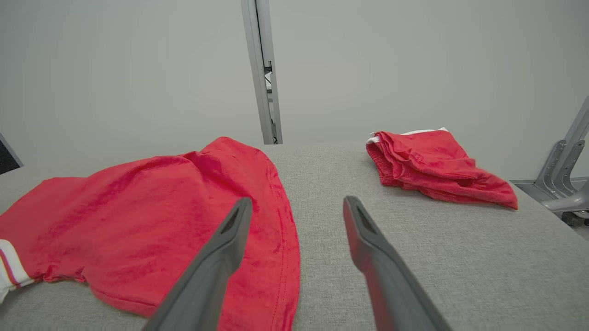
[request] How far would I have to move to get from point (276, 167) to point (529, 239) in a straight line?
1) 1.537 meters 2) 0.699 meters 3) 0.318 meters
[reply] 3
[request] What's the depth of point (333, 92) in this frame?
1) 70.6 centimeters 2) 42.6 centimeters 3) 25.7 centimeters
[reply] 1
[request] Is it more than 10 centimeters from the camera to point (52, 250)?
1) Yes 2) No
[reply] 1
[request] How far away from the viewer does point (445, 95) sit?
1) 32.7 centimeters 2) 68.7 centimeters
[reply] 2
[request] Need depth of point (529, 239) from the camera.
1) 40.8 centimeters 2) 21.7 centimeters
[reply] 2
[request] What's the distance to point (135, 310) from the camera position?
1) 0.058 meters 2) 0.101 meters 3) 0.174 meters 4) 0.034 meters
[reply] 3
